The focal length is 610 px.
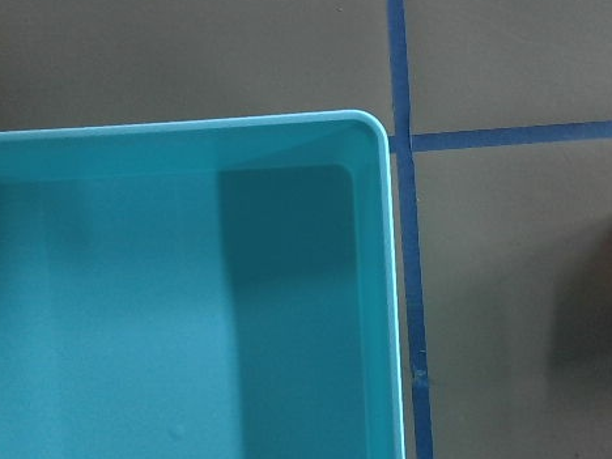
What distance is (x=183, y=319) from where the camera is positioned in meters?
0.36

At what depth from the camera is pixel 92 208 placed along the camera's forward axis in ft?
1.18

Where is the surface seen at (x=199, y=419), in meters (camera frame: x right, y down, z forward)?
(-0.062, 0.111, 0.356)

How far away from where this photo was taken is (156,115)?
35.9 cm

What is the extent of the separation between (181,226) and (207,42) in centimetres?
10.8

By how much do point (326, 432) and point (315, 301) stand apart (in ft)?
0.25

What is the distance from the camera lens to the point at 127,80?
0.36m

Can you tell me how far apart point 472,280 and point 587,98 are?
124 millimetres

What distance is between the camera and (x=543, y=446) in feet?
1.15

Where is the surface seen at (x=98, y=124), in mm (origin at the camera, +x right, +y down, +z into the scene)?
(-121, -61, 361)

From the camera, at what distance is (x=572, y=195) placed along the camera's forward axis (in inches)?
13.75

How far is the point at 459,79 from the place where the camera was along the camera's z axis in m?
0.35

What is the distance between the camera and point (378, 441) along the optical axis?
0.31 meters

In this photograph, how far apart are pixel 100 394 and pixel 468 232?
23.6 cm

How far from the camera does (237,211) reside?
1.167ft

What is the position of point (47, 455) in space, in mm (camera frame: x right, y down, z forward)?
(-152, 134, 360)

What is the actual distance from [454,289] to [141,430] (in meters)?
0.20

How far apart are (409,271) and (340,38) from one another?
141 millimetres
